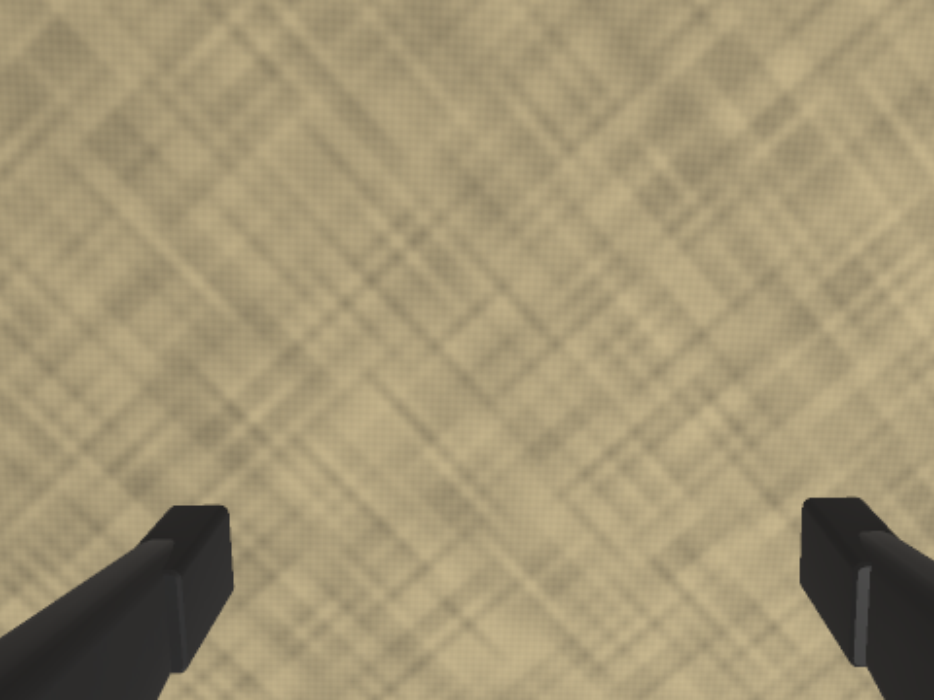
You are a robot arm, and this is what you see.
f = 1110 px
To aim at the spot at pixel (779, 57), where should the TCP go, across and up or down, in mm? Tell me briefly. Move 51 mm to the right and 73 mm up.
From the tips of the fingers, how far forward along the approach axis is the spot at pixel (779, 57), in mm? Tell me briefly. The spot at pixel (779, 57): 72 mm.
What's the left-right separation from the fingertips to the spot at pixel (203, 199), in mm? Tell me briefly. Approximately 61 mm to the left.
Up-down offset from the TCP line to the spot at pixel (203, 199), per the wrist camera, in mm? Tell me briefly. Approximately 45 mm up.
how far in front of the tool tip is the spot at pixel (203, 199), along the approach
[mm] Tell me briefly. About 68 mm along the axis.
